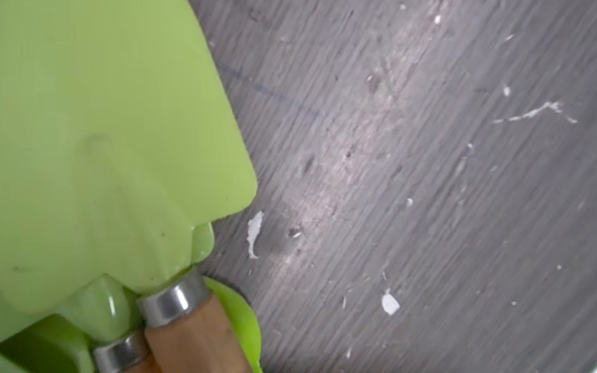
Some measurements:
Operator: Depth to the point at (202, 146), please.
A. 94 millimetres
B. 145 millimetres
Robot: A.
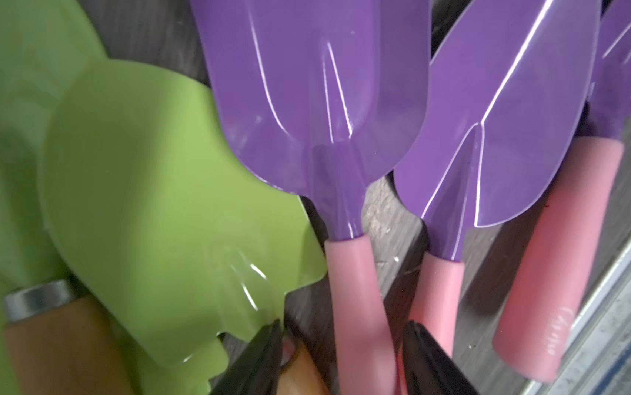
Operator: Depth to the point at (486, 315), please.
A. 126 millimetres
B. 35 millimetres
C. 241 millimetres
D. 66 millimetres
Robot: A.
